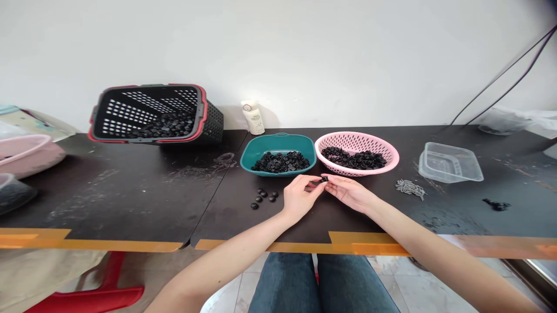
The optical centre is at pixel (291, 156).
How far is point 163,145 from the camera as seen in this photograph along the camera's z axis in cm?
61.2

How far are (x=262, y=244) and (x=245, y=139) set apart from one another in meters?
0.51

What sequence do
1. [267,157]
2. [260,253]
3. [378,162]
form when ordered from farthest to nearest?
[267,157], [378,162], [260,253]

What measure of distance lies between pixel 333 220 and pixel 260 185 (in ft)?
0.75

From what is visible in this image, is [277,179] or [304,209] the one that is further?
[277,179]

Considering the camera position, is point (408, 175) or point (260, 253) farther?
point (408, 175)

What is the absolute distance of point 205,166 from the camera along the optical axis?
485 mm

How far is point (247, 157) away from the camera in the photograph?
0.42 metres

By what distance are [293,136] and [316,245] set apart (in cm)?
40.6

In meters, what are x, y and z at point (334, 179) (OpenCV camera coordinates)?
(0.100, 0.069, 0.317)

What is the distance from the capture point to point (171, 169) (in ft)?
1.60

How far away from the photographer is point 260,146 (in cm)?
48.1

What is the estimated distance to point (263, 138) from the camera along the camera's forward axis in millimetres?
486

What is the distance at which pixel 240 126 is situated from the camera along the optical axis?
0.67m

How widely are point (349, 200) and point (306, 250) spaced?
16.2 centimetres

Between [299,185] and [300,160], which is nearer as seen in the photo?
[299,185]

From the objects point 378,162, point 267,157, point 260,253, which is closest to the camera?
point 260,253

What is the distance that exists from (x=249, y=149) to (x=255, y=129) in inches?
8.46

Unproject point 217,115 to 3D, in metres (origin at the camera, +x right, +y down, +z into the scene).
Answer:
(-0.285, -0.213, 0.536)

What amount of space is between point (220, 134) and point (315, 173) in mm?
436

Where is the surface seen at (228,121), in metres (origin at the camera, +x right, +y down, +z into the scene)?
(-0.296, -0.221, 0.655)

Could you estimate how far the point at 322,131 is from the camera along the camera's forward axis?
0.67 meters

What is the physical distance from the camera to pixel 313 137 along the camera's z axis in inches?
27.32
